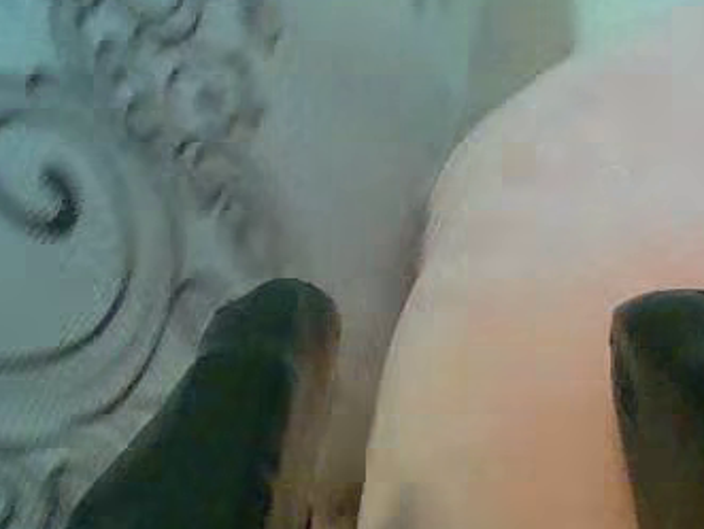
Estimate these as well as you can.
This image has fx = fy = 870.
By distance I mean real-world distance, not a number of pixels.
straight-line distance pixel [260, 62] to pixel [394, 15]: 13 centimeters
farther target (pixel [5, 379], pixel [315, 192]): pixel [315, 192]
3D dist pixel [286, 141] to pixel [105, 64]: 6 centimeters
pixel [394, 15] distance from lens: 35 centimeters
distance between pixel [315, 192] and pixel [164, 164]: 6 centimeters
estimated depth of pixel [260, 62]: 24 centimeters
